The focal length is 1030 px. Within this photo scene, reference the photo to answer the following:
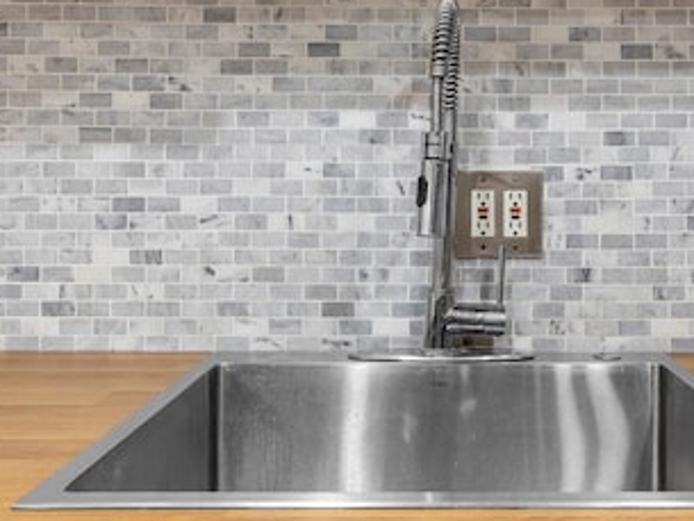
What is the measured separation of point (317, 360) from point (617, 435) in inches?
16.2

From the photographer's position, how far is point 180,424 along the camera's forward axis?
49.6 inches

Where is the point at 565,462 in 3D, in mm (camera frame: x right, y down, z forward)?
(282, 260, 1331)

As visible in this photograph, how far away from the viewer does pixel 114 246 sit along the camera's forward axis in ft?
4.98

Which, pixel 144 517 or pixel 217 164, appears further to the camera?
pixel 217 164

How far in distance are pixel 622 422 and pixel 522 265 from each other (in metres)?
0.26

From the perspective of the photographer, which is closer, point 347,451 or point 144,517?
point 144,517

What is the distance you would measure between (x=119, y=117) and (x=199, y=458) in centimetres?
50

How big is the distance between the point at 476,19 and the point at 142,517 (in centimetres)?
88

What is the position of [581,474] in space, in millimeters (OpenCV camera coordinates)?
(300, 273, 1322)

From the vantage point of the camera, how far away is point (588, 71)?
4.68ft

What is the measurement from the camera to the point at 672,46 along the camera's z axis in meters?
1.41

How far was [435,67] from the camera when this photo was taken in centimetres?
135

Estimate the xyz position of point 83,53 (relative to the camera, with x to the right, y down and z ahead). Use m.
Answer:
(-0.37, -0.30, 1.50)

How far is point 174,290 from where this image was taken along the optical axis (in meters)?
1.51

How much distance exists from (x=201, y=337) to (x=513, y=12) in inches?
25.3

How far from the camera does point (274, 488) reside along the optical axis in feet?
4.49

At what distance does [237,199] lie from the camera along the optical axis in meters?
1.50

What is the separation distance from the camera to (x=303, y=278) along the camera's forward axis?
4.89 feet

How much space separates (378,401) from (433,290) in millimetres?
163

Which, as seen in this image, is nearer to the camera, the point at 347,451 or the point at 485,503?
the point at 485,503
